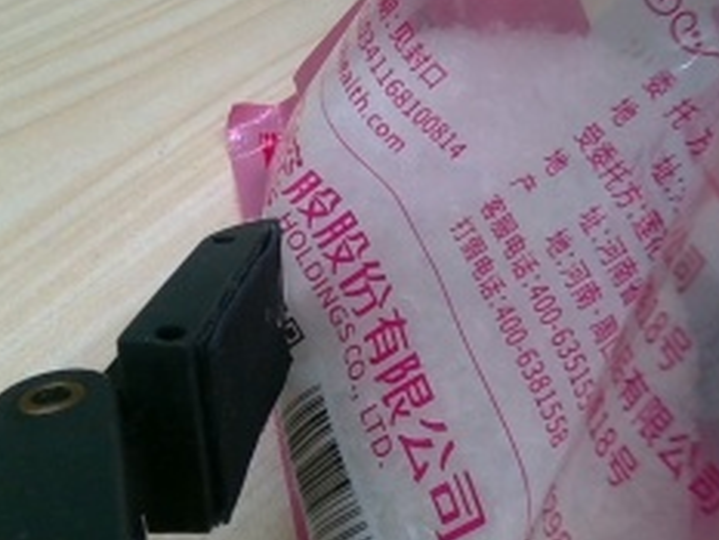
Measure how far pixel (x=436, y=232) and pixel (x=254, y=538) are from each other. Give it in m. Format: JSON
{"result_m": 0.075}

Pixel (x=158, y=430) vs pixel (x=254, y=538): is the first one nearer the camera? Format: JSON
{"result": true}

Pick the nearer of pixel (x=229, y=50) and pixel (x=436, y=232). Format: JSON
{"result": "pixel (x=436, y=232)"}

